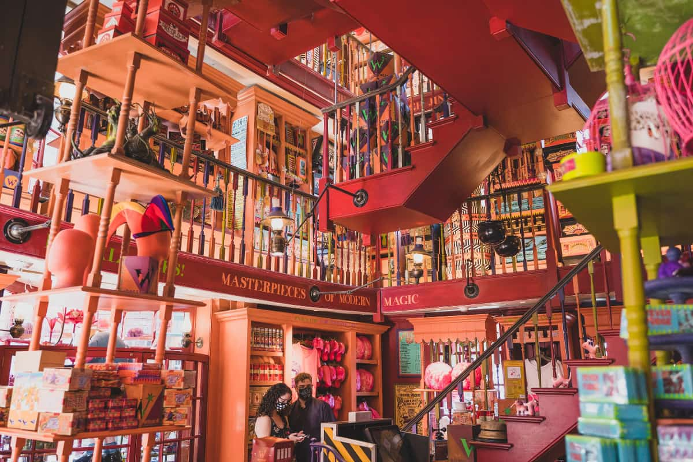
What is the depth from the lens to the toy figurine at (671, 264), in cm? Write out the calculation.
Edge pixels: (676, 247), (661, 278)
Real size across the line of sight ≈ 10.4 cm
Size in pixels = √((676 − 661)² + (278 − 247)²) = 34 px
Focal length ≈ 550 px
Depth = focal length × real size ÷ size in pixels = 550 × 10.4 ÷ 34 = 168.2 cm
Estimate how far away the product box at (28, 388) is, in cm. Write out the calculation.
Edge pixels: (26, 372), (26, 410)
Real size across the line of sight ≈ 15.9 cm
Size in pixels = 410 − 372 = 38 px
Depth = focal length × real size ÷ size in pixels = 550 × 15.9 ÷ 38 = 230.1 cm
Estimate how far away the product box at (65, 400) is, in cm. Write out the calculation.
Edge pixels: (37, 400), (86, 402)
Real size across the line of sight ≈ 19.3 cm
Size in pixels = √((86 − 37)² + (402 − 400)²) = 49 px
Depth = focal length × real size ÷ size in pixels = 550 × 19.3 ÷ 49 = 216.6 cm
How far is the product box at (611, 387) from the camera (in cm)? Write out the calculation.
Edge pixels: (577, 384), (645, 384)
Real size across the line of sight ≈ 15.9 cm
Size in pixels = 645 − 577 = 68 px
Depth = focal length × real size ÷ size in pixels = 550 × 15.9 ÷ 68 = 128.6 cm
